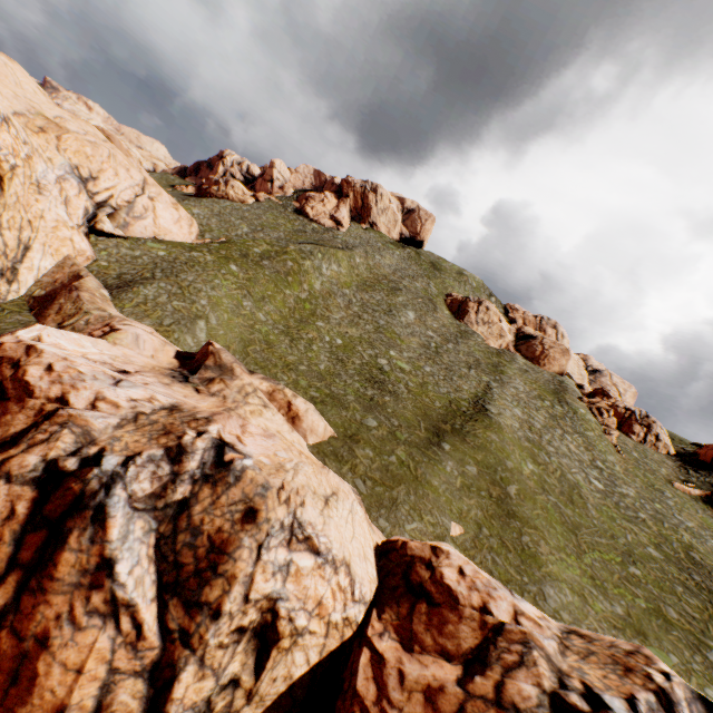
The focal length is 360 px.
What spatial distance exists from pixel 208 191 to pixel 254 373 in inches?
2401

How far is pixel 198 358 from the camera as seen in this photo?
25328mm

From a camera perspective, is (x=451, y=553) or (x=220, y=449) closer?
(x=220, y=449)

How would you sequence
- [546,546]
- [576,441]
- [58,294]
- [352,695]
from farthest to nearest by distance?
[576,441], [58,294], [546,546], [352,695]

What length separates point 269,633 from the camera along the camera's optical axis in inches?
425

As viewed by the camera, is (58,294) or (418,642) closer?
(418,642)

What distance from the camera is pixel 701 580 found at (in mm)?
26281

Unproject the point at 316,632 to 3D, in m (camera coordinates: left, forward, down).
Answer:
(1.27, 11.48, 8.88)

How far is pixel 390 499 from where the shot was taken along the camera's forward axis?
22.0 metres

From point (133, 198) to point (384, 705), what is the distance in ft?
146

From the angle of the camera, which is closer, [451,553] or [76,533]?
[76,533]

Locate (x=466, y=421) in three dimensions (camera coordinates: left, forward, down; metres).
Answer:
(-10.63, 34.53, 6.31)

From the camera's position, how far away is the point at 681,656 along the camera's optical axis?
62.5ft

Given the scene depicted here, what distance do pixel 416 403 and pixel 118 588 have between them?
28.7m

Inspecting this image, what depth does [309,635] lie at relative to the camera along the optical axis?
1134 centimetres

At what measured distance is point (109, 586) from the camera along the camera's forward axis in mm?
9484

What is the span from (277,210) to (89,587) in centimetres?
7995

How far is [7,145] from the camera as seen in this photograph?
2138cm

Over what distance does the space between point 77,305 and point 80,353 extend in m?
7.62

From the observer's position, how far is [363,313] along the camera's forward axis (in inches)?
2018

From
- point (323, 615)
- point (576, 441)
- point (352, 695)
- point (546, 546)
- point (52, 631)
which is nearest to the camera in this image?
point (52, 631)

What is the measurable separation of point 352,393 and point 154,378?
17.4 metres

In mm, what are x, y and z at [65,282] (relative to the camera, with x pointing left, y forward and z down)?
(22141, 27094, -5630)
